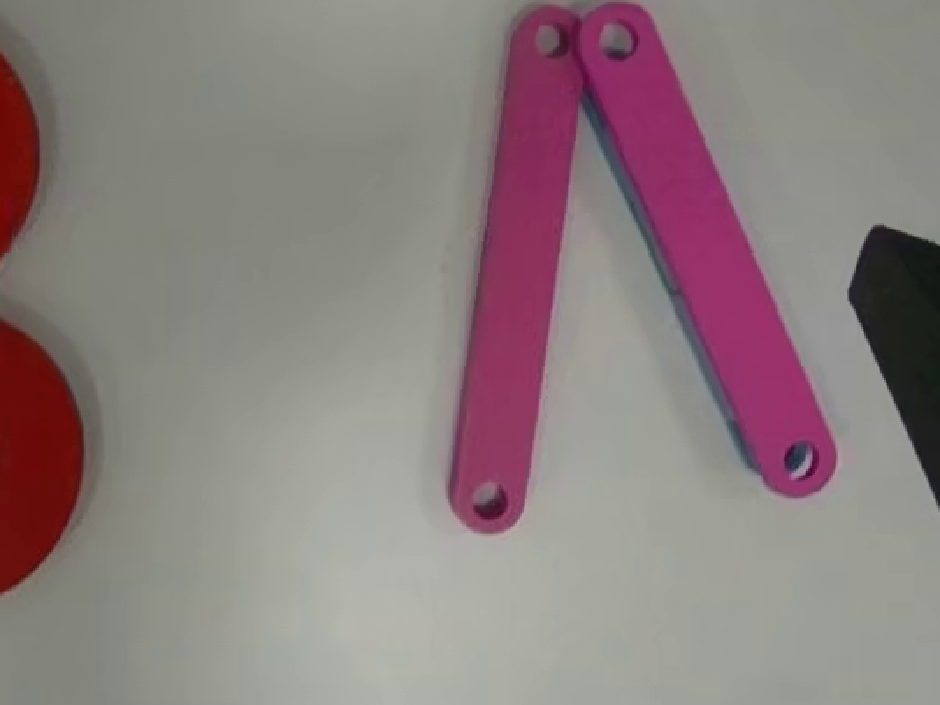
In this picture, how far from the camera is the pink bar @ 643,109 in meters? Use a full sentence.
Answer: Measured from the camera, the pink bar @ 643,109 is 0.278 m away.
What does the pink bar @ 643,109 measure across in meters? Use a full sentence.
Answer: In reality, the pink bar @ 643,109 is 0.022 m wide.
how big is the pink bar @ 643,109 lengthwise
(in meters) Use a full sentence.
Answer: In the real world, the longest dimension of the pink bar @ 643,109 is about 0.132 m.
